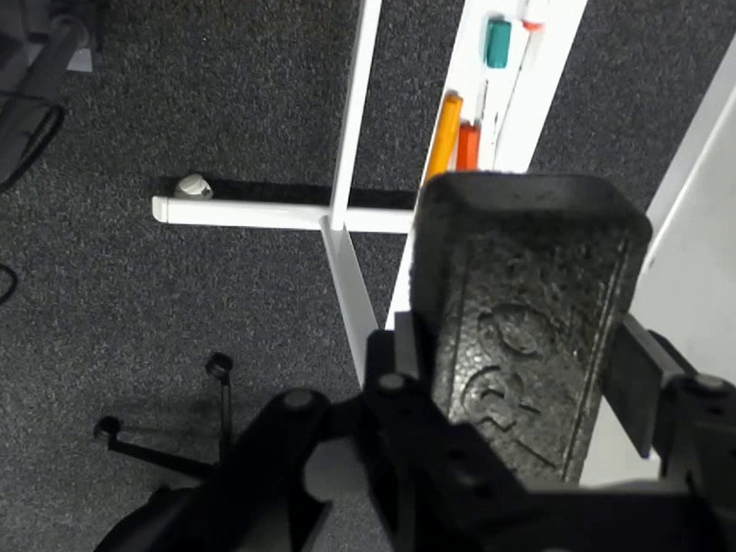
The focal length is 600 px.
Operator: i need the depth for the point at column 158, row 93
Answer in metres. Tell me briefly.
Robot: It's 1.23m away.
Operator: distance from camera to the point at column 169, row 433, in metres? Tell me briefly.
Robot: That's 1.83m.
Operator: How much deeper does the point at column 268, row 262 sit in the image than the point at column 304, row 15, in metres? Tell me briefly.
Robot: Looks like 0.34m.
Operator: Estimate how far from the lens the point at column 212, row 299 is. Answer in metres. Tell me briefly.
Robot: Around 1.57m.
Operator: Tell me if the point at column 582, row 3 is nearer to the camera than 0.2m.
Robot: No.
